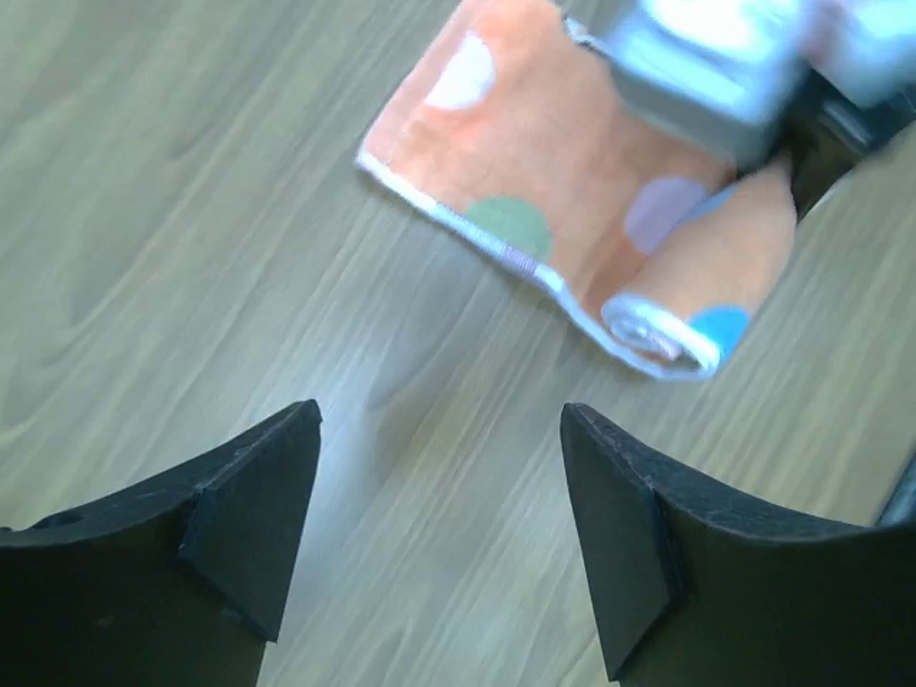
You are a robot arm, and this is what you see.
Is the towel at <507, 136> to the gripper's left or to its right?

Measured against the claw, the towel at <507, 136> lies right.

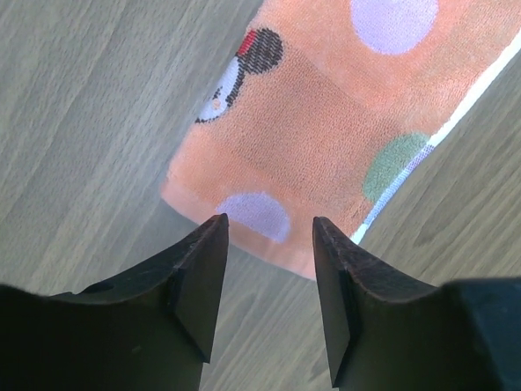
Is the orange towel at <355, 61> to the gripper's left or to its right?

Measured against the claw, the orange towel at <355, 61> lies right.

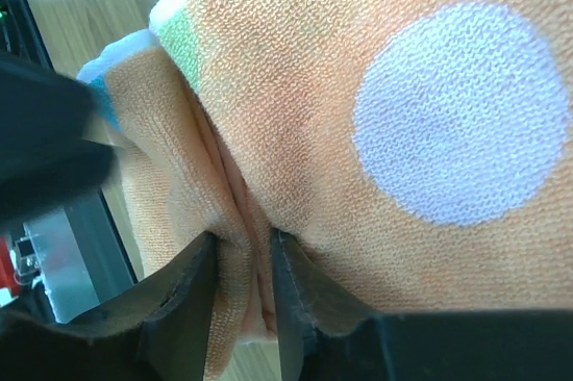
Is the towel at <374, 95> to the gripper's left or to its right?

Measured against the claw, the towel at <374, 95> lies right.

